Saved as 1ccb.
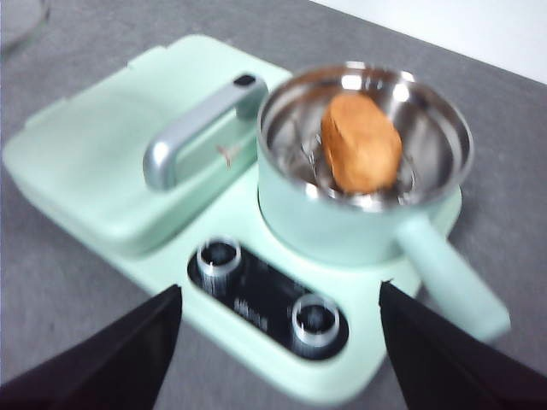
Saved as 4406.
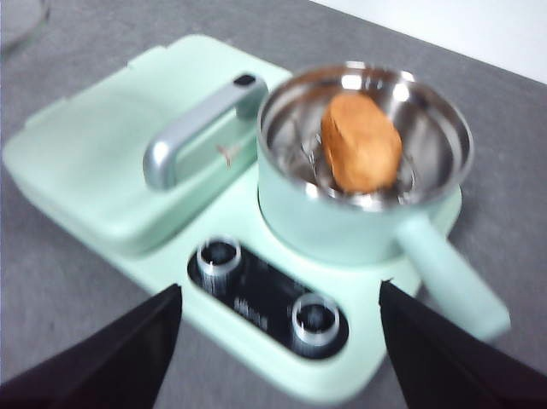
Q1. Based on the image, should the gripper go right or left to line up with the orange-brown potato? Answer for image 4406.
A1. right

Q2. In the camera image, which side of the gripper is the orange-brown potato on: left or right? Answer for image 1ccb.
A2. right

